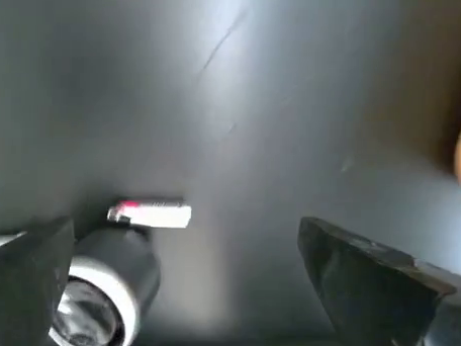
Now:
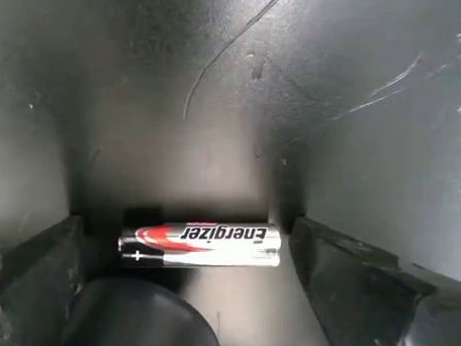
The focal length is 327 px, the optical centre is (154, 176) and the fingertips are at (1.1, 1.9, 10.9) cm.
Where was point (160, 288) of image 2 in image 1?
[132, 232]
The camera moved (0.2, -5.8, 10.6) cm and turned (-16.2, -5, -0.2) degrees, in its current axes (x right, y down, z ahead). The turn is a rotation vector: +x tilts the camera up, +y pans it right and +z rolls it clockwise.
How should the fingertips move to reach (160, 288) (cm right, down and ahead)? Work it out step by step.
Same point in image 1: (132, 232)
Lens distortion: small
With the camera's turn undone = (132, 232) rotated by (16.2, 5, 0.2) degrees = (161, 139)
Shift in y = 139 - 288 = -149 px
Pixels from centre = 139 - 176 = -37 px
Depth = (focal length * move down - pixels from centre * move ahead) / shift = (327 * (-5.8) - (-37) * 10.6) / (-149) = (-1896.6 - (-392.2)) / (-149) = -1504.4 / (-149) = 10.1 cm
Right of the camera = (x - centre x) * depth / focal length = (160 - 154) * 10.1 / 327 = 0.2 cm
Down from the camera = (y - centre y) * depth / focal length = (288 - 176) * 10.1 / 327 = 3.5 cm
Offset = (right, down, depth) - fingertips = (0.2, 3.5, 10.1) - (1.1, 1.9, 10.9) = (-0.9, 1.6, -0.8) cm
If I closed now, would that point be between the fingertips? maybe
